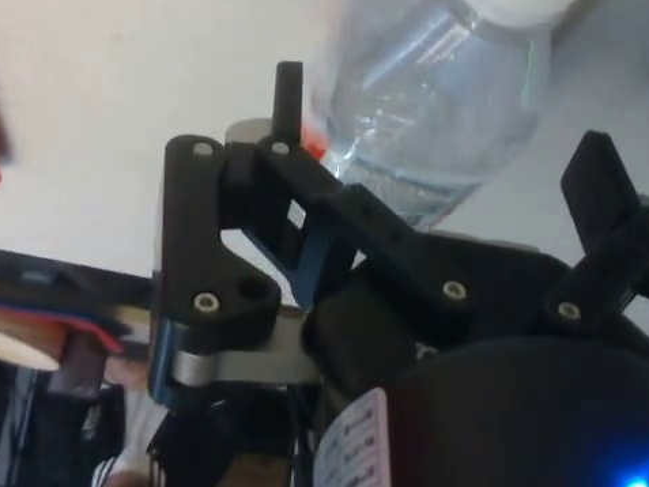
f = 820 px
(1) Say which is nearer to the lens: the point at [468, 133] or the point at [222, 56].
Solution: The point at [468, 133] is the nearer one.
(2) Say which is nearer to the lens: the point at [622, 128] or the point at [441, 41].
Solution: The point at [441, 41] is the nearer one.
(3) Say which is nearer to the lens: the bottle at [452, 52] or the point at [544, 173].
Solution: The bottle at [452, 52] is the nearer one.
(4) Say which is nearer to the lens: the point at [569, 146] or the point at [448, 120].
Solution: The point at [448, 120] is the nearer one.
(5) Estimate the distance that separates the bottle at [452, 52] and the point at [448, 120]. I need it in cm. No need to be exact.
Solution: 2 centimetres or so.
